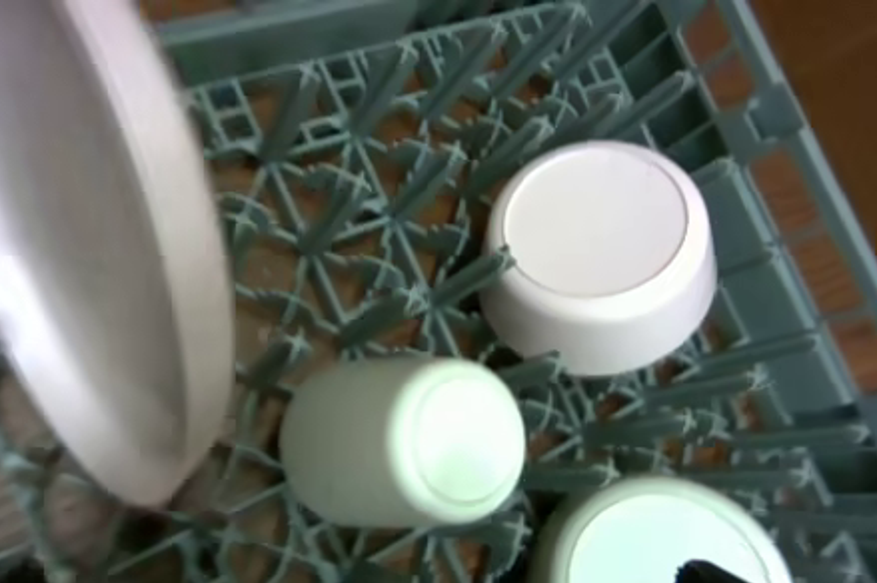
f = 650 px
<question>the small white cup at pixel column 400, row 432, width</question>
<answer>about 6.0 cm</answer>
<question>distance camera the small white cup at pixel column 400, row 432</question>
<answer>about 21.4 cm</answer>
